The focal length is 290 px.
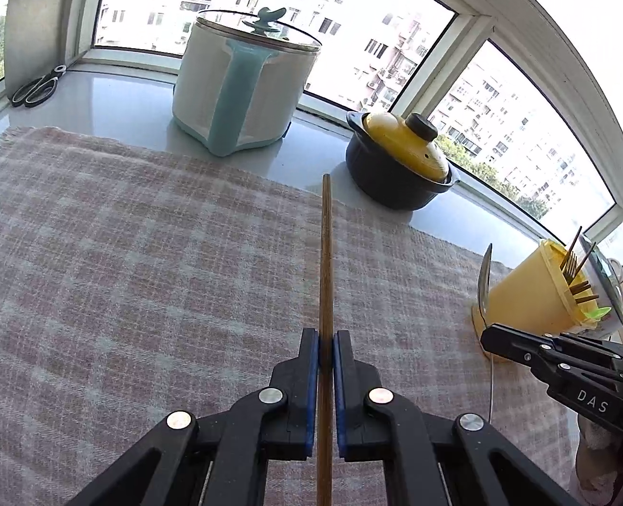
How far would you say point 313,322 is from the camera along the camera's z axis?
24.8cm

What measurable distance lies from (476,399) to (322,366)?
0.864ft

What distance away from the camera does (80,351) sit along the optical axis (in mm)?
152

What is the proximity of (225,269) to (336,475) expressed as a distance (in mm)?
190

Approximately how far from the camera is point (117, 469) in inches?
1.74

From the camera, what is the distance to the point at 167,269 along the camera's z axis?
0.727 feet

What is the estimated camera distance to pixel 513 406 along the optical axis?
277mm

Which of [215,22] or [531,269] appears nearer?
[215,22]

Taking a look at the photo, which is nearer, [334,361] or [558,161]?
[334,361]

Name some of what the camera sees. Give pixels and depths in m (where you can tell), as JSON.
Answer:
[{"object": "cutting board", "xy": [31, 25]}, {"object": "yellow utensil holder", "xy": [533, 291], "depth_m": 0.255}, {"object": "yellow lid", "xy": [402, 141], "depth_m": 0.350}, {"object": "wooden chopstick", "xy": [324, 258]}, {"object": "spoon", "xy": [483, 282]}, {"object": "checked cloth", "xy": [131, 268], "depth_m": 0.208}]

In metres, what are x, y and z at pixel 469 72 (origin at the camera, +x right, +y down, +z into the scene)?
(0.299, -0.354, 0.431)

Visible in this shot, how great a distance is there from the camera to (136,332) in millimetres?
182

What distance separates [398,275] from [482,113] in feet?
1.477

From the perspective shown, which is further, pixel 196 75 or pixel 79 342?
pixel 196 75

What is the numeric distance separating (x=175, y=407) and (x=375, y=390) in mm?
153

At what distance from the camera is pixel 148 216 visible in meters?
0.242

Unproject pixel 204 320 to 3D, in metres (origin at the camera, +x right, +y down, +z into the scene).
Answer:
(-0.083, 0.051, 0.211)

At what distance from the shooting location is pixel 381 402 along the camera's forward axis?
0.075 m
